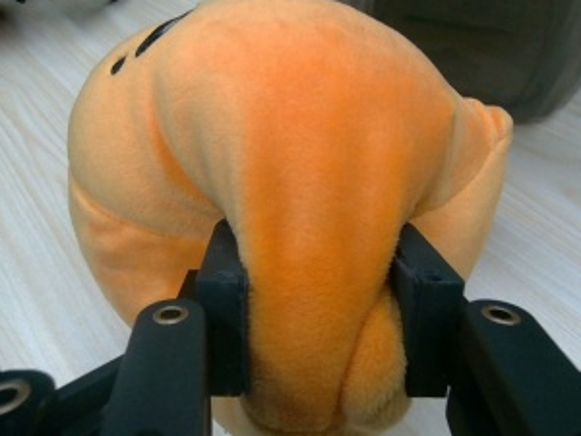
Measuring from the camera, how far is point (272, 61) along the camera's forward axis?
0.070 metres

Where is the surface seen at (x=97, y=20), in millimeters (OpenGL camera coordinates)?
(-145, 148, -309)

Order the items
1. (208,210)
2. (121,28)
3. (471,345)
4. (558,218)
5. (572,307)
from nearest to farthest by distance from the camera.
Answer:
1. (471,345)
2. (208,210)
3. (572,307)
4. (558,218)
5. (121,28)

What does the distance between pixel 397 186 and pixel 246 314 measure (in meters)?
0.034

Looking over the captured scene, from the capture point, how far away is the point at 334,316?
0.232ft

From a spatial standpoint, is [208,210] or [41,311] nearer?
[208,210]

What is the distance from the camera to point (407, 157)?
7.6 cm

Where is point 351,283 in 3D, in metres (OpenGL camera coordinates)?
(0.010, -0.011, -0.071)

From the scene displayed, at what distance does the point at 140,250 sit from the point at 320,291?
0.047 metres

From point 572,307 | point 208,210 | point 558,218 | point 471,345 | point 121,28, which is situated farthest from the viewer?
point 121,28

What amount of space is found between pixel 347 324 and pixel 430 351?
0.050 feet

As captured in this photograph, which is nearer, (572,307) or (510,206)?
(572,307)

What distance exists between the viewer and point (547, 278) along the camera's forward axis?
18.4 cm

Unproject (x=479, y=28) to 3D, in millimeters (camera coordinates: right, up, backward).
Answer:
(85, 86, -192)

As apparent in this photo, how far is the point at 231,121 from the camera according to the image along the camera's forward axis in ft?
0.228

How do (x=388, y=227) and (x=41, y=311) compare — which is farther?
(x=41, y=311)

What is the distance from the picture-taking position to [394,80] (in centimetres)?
7.5

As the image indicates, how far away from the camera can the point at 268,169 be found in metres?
0.069

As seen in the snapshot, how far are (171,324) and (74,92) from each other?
0.849ft

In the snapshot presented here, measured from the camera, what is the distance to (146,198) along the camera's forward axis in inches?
3.44

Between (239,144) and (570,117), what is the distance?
229mm

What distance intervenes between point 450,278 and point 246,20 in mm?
57

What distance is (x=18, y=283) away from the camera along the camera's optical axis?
7.75 inches
